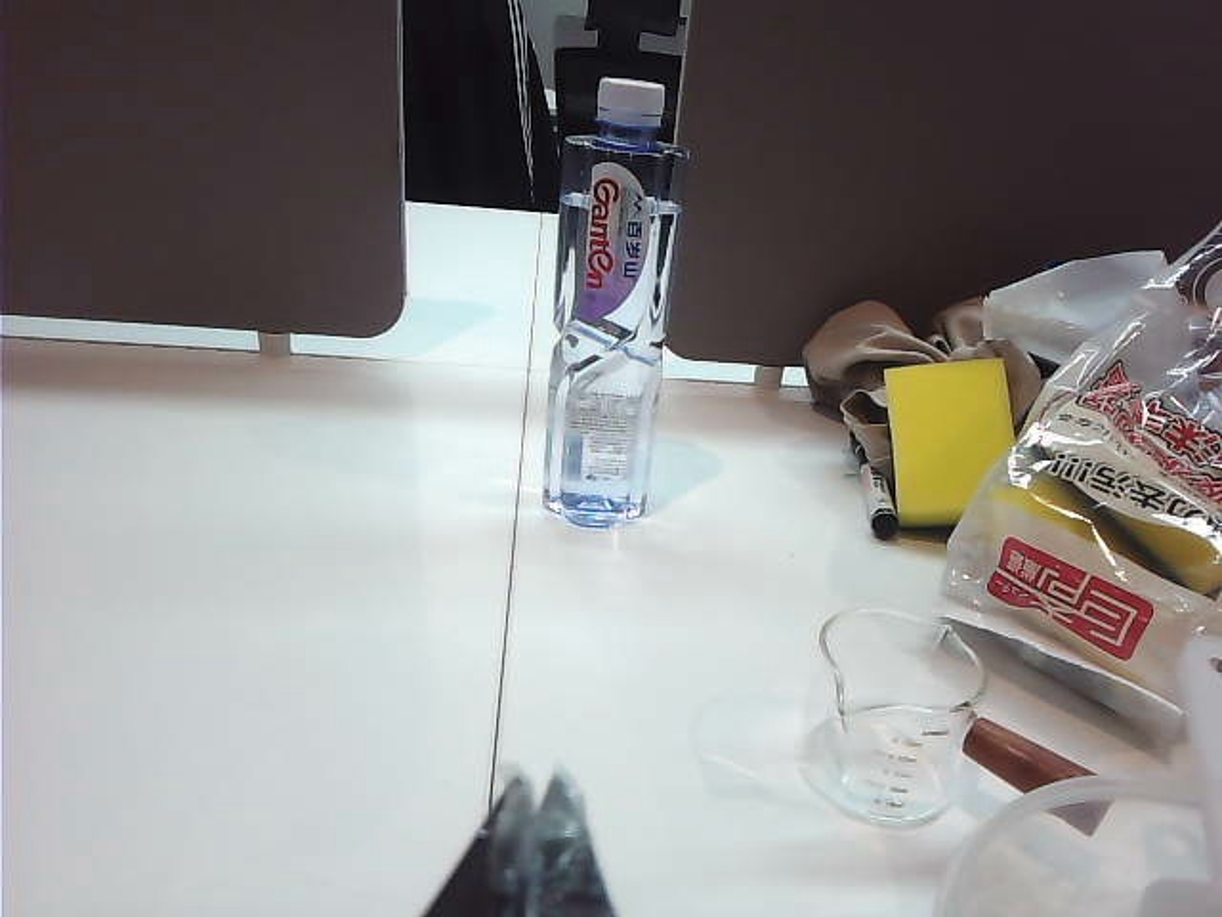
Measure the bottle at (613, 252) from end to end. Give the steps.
Real size ≈ 23.1 cm
Opposite edges: (582, 523), (633, 81)
Size in pixels = √((633 − 582)² + (523 − 81)²) = 445 px
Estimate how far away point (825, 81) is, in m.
0.608
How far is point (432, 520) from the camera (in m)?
0.482
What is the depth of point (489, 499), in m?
0.511
